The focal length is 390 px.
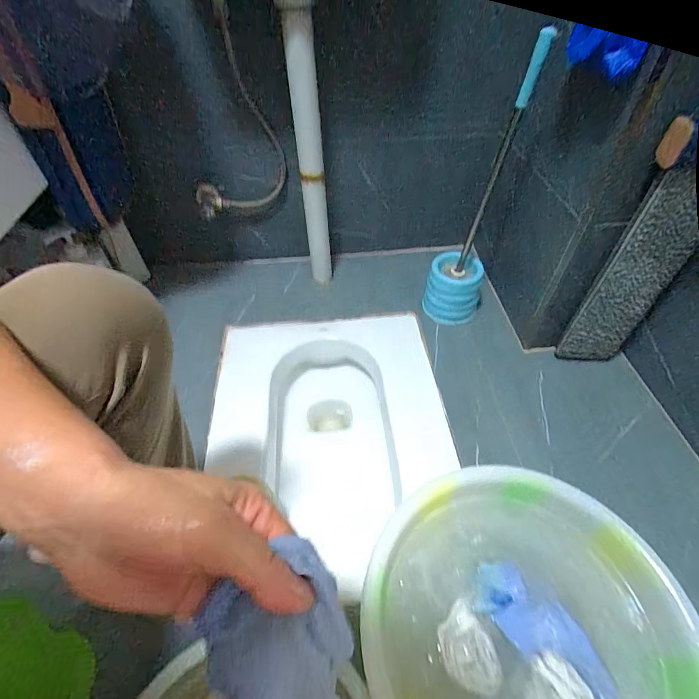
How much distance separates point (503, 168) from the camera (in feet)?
2.202

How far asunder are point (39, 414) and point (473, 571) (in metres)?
0.505

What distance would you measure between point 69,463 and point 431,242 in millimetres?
970

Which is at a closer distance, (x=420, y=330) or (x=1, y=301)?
(x=1, y=301)

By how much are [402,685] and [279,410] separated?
2.234 ft

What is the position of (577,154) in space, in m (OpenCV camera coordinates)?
(0.360, -0.308, 0.611)

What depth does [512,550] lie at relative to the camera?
0.508m

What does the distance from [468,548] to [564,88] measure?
652 millimetres

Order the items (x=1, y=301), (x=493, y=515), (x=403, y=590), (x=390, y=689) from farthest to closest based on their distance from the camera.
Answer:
(x=493, y=515) > (x=403, y=590) > (x=390, y=689) > (x=1, y=301)

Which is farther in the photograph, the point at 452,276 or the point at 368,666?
the point at 452,276

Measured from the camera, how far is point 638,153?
1.826 ft

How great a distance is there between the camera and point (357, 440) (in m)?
1.015

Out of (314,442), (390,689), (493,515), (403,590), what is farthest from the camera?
(314,442)

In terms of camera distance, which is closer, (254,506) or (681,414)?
(254,506)

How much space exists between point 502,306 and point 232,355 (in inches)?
24.69

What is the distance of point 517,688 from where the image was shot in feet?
1.395

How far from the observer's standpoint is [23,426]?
19.1 centimetres

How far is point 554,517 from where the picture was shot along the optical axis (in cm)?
51.9

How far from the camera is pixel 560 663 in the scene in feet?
1.410

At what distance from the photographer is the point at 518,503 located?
53.2cm

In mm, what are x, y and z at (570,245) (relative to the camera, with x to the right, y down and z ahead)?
(400, -188, 700)

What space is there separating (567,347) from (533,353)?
6.4cm

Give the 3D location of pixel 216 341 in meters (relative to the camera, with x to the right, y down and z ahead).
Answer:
(-0.284, -0.017, 0.827)
